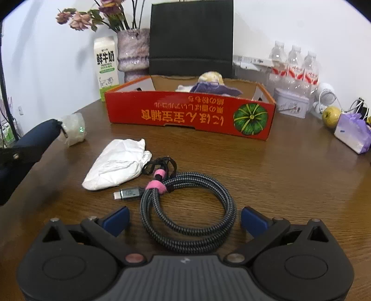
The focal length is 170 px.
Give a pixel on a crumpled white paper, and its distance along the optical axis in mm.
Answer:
[118,164], 200 mm

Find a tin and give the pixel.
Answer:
(292, 104)

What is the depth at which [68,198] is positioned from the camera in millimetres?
169

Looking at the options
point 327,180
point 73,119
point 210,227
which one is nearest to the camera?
point 210,227

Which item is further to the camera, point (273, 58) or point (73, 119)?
point (273, 58)

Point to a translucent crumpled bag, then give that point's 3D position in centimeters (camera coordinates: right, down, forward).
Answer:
(73, 128), at (-19.4, -6.6, 24.6)

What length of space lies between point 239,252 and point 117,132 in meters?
0.301

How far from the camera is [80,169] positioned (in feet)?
0.701

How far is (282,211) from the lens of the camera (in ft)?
0.519

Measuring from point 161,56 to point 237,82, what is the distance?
0.235 meters

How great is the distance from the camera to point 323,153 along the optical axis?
25.7cm

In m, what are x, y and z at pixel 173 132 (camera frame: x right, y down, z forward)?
(-0.022, -0.060, 0.298)

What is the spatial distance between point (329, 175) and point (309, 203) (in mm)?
92

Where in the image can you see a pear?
[331,116]

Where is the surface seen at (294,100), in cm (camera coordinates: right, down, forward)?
(30.6, -18.8, 38.9)

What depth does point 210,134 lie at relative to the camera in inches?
11.54

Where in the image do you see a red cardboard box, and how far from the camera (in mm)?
(186, 111), 284 mm

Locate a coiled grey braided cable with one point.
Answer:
(190,208)

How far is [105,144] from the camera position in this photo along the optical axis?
0.269m

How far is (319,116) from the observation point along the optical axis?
438mm

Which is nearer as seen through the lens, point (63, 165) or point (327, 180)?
point (327, 180)

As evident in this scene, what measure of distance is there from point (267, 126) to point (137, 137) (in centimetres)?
22.2

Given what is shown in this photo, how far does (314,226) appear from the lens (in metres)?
0.070
